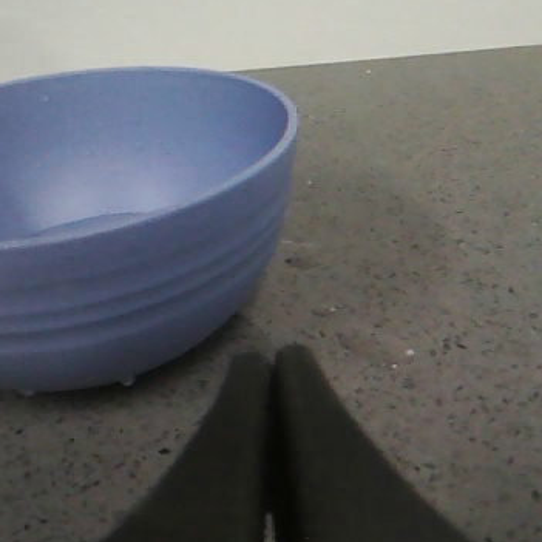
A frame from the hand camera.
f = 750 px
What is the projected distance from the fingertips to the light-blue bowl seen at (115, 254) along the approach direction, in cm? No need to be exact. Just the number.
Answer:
7
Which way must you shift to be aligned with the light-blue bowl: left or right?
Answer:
left
